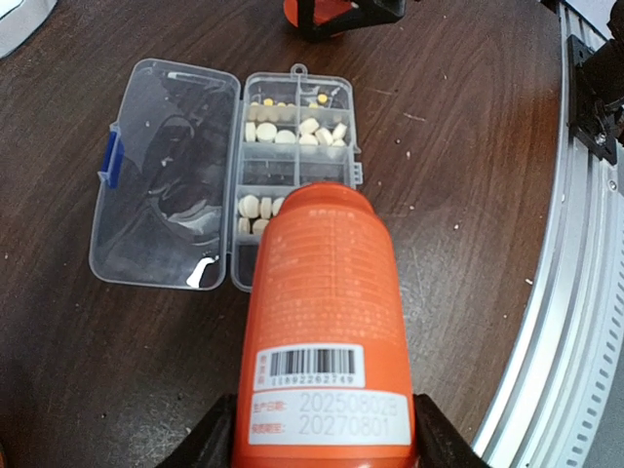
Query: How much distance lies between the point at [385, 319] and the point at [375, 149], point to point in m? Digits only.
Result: 0.138
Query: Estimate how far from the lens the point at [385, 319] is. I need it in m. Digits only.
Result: 0.085
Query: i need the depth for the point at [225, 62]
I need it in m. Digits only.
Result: 0.197
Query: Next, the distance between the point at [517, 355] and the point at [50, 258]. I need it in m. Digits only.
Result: 0.299
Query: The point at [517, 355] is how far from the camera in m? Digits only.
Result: 0.180
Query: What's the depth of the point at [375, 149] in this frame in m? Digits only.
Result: 0.197
